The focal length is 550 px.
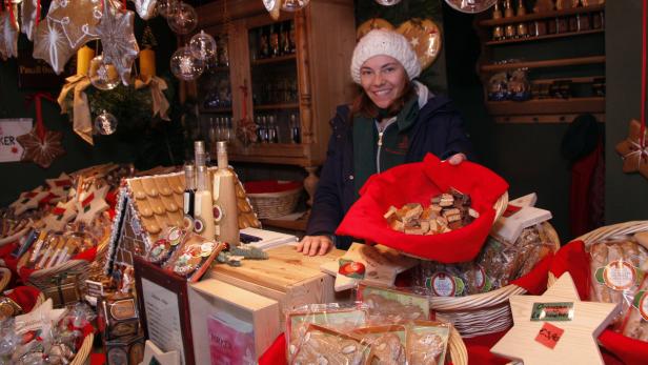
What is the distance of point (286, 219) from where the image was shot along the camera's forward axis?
3.70 metres

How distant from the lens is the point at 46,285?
74.9 inches

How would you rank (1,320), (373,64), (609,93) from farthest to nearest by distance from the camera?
1. (609,93)
2. (373,64)
3. (1,320)

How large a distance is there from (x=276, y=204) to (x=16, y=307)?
2.09 m

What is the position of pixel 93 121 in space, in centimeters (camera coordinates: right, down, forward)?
(-146, -39, 350)

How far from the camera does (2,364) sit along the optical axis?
1446 mm

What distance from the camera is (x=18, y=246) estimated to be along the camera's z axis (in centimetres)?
237

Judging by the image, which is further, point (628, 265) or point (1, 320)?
point (1, 320)

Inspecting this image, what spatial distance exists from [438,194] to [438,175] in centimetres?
5

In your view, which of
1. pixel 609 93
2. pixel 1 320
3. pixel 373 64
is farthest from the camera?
pixel 609 93

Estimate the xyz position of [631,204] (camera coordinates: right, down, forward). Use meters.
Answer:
(1.50, 0.11, 2.68)

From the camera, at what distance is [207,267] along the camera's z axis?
4.62 ft

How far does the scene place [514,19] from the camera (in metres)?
3.85

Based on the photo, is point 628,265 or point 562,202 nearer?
point 628,265

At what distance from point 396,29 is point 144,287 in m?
2.43

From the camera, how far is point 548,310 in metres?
1.02

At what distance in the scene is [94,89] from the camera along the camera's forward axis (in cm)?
335

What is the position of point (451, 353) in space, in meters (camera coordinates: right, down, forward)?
(0.23, 0.31, 1.01)

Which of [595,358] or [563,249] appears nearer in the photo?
[595,358]

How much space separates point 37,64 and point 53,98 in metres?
0.25

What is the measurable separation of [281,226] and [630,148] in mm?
2102

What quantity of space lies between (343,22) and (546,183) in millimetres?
2009

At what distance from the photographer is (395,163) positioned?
2191mm
